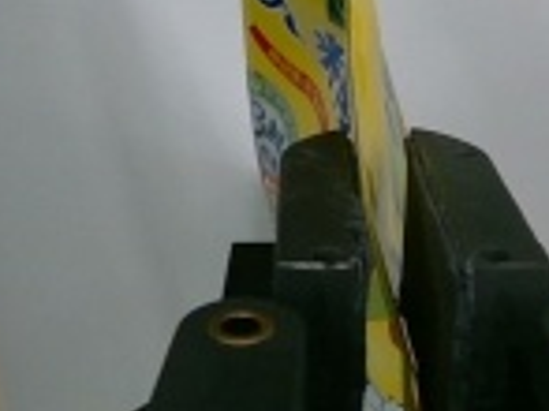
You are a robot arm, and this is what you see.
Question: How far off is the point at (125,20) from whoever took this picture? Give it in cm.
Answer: approx. 34.2 cm

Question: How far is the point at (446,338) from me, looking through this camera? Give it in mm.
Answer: approx. 79 mm

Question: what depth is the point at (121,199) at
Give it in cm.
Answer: approx. 31.0 cm

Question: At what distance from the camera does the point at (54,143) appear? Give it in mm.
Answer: approx. 320 mm

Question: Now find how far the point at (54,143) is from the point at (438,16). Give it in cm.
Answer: approx. 16.6 cm

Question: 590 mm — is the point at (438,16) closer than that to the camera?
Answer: yep

